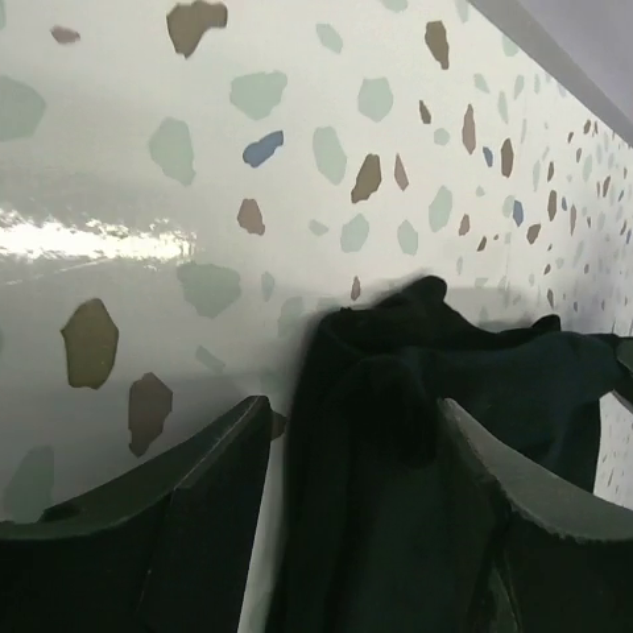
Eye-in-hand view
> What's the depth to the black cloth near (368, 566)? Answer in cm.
16.9 centimetres.
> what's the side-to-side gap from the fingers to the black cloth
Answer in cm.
0.4 centimetres right.
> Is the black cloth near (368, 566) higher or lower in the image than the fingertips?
Lower.
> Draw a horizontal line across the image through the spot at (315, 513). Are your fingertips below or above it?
Above.
